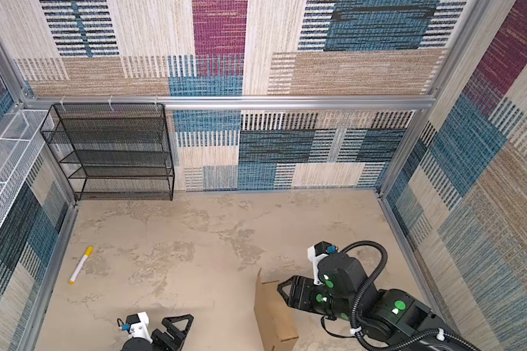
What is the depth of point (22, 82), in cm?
91.8
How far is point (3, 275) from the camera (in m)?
0.864
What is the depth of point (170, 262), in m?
1.045
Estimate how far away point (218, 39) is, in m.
0.852
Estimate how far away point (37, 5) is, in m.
0.774
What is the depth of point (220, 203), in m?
1.212
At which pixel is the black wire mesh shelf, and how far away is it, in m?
(108, 151), 1.126 m
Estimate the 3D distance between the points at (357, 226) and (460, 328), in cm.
41.2
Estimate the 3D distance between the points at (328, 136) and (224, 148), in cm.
35.8
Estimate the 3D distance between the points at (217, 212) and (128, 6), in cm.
66.4
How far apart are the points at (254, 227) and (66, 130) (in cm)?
68.3
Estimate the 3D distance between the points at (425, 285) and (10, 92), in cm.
138.0
